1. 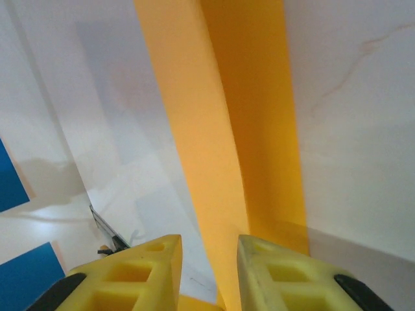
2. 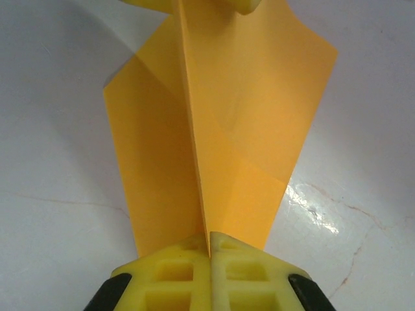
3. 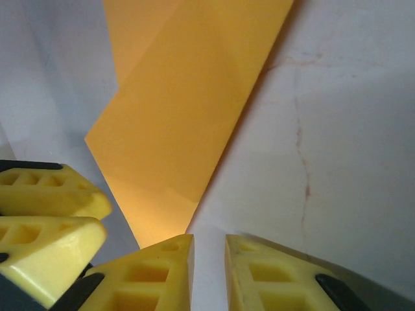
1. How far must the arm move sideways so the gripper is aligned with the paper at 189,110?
Left: 0.3 in.
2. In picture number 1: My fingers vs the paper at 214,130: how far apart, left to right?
Right: 0.1 in.
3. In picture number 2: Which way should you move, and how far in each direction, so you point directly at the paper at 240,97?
Right: 0.6 in; up: 1.6 in.
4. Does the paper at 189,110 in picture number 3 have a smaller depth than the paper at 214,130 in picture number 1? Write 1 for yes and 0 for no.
1
